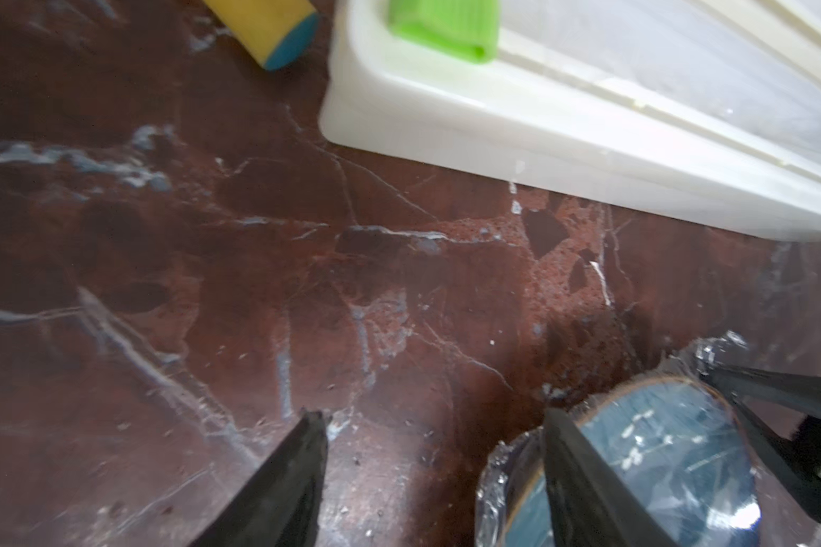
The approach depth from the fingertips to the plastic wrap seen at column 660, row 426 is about four centimetres.
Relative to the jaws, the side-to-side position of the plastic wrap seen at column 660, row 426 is ten centimetres right.
